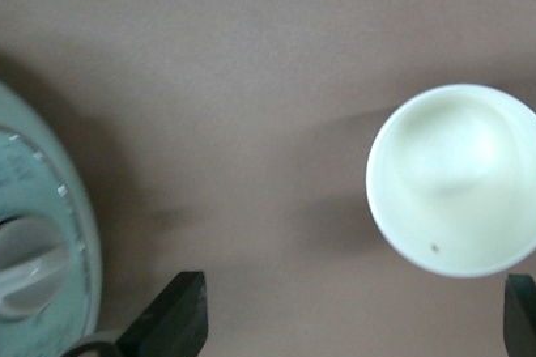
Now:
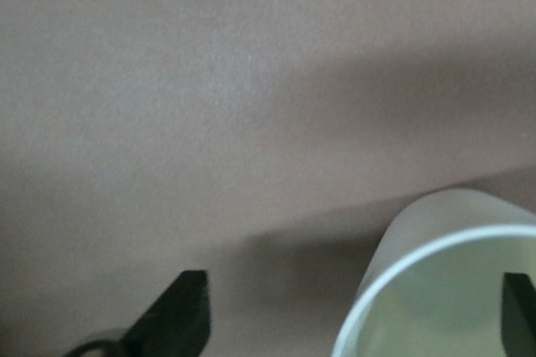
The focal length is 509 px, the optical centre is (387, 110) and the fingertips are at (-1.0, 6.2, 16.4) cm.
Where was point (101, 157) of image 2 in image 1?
[210, 76]
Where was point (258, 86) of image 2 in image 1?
[316, 31]
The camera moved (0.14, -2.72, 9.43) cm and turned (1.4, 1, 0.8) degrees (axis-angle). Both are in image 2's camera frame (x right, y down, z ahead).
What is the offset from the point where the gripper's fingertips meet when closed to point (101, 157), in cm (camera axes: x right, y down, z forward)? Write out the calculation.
In image 1: (210, 76)
Lens distortion: small
Corrected for the turn = (210, 76) rotated by (-1.4, -1, -0.8) degrees = (200, 91)
Shift in x = 200 - 101 = 99 px
Pixels from centre = 200 - 387 = -187 px
Depth = (focal length × move right - pixels from centre × move ahead) / shift = (509 × 0.14 - (-187) × 9.43) / 99 = (71.26 - (-1763.41)) / 99 = 1834.67 / 99 = 18.5 cm
Right of the camera = (x - centre x) × depth / focal length = (101 - 387) × 18.5 / 509 = -10.4 cm
Down from the camera = (y - centre y) × depth / focal length = (157 - 110) × 18.5 / 509 = 1.7 cm
Offset = (right, down, depth) - fingertips = (-10.4, 1.7, 18.5) - (-1.0, 6.2, 16.4) = (-9.4, -4.5, 2.1) cm
Would closing now pinch that exact spot? no
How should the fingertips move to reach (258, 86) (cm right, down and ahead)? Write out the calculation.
In image 1: (316, 31)
Lens distortion: small
Corrected for the turn = (316, 31) rotated by (-1.4, -1, -0.8) degrees = (306, 45)
Shift in x = 306 - 258 = 48 px
Pixels from centre = 306 - 387 = -81 px
Depth = (focal length × move right - pixels from centre × move ahead) / shift = (509 × 0.14 - (-81) × 9.43) / 48 = (71.26 - (-763.83)) / 48 = 835.09 / 48 = 17.4 cm
Right of the camera = (x - centre x) × depth / focal length = (258 - 387) × 17.4 / 509 = -4.4 cm
Down from the camera = (y - centre y) × depth / focal length = (86 - 110) × 17.4 / 509 = -0.8 cm
Offset = (right, down, depth) - fingertips = (-4.4, -0.8, 17.4) - (-1.0, 6.2, 16.4) = (-3.4, -7.0, 1.0) cm
Would closing now pinch that exact spot? no
